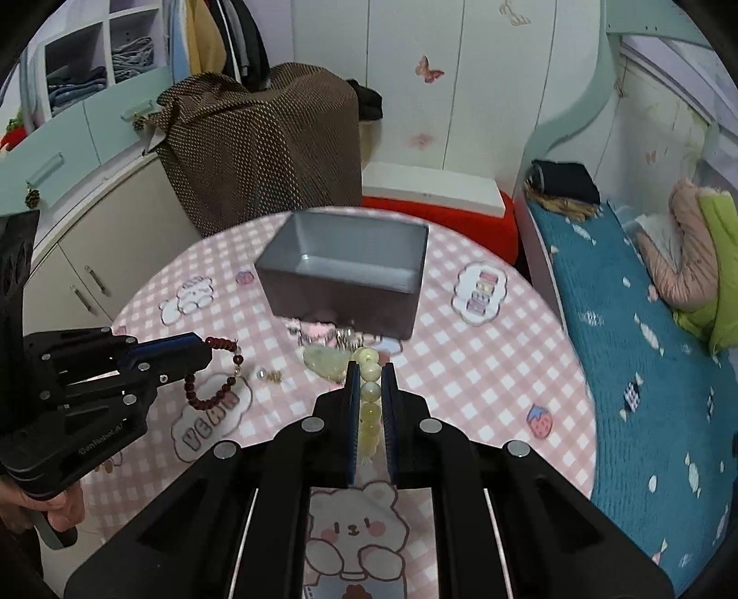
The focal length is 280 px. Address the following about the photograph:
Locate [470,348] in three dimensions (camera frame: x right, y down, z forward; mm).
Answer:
(95, 45, 253)

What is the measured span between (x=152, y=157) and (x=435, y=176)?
44.89 inches

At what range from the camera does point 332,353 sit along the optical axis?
241mm

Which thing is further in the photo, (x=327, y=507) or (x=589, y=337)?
(x=589, y=337)

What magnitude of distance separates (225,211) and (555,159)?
1.407m

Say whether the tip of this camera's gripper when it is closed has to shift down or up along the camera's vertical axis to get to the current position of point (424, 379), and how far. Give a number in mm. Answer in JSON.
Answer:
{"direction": "down", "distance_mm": 32}

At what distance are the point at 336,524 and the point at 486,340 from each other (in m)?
0.210

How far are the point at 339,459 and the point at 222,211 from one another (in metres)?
0.928

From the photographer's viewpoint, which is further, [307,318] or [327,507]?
[307,318]

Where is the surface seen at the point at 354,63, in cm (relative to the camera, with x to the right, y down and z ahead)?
(-6.2, -104.9, 94.0)

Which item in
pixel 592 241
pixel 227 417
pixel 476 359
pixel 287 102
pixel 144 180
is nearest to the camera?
pixel 227 417

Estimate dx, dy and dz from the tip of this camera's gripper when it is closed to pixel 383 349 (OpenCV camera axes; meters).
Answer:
(0.012, 0.008, 0.125)

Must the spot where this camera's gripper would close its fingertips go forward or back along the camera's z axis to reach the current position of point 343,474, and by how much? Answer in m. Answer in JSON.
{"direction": "back", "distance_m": 0.064}

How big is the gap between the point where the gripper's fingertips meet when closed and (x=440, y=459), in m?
0.066

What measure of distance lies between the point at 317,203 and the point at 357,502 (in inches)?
30.37

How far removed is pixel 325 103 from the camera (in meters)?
0.679

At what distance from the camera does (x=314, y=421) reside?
0.080 metres

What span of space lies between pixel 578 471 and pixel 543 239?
35.99 inches

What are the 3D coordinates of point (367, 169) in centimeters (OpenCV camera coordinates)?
(-0.7, -60.2, 122.4)

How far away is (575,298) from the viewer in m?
0.659

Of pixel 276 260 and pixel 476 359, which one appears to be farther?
pixel 276 260

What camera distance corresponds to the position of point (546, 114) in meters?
0.882

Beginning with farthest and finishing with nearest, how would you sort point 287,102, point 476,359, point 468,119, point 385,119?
point 385,119 > point 468,119 > point 287,102 > point 476,359

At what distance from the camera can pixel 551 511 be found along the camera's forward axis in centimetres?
4.6

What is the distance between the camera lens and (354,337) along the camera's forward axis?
0.856 ft

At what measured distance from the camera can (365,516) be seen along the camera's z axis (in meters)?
0.159

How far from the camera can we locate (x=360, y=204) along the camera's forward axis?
109.7 cm
